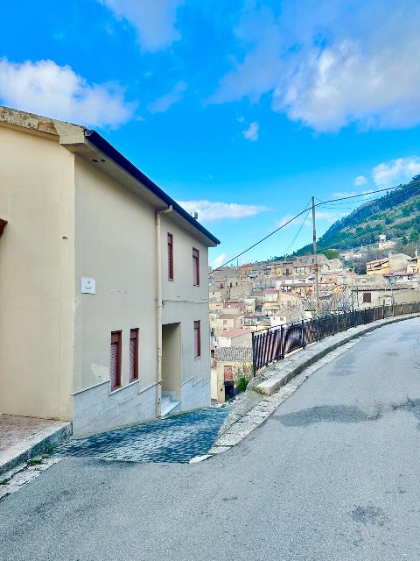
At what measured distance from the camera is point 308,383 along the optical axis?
29.1 feet

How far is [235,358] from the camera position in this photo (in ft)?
131

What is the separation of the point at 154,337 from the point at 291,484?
709 cm

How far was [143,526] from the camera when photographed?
131 inches

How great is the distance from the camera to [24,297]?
264 inches

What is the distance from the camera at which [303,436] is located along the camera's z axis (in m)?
5.46

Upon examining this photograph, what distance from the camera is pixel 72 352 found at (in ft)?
21.1

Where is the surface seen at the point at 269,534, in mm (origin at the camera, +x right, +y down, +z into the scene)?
(493, 2115, 3133)

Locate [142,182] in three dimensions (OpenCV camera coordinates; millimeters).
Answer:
(-1621, -2332, 8969)

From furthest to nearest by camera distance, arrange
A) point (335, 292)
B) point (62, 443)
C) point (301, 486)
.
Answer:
point (335, 292) → point (62, 443) → point (301, 486)

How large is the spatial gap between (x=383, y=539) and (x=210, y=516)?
1458mm

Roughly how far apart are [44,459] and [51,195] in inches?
171

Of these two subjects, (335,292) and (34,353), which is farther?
(335,292)

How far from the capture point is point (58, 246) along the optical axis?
6652 millimetres

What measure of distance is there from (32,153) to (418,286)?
60.6 m

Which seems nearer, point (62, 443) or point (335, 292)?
point (62, 443)

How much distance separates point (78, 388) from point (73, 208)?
3167 mm

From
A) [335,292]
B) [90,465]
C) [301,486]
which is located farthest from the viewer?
[335,292]

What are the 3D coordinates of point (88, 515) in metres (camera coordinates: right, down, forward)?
(-1.15, 2.22, 3.55)

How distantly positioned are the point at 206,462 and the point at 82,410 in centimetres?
292

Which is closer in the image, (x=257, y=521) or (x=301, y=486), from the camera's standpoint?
(x=257, y=521)

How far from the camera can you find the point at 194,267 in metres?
15.1

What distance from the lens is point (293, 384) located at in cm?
882
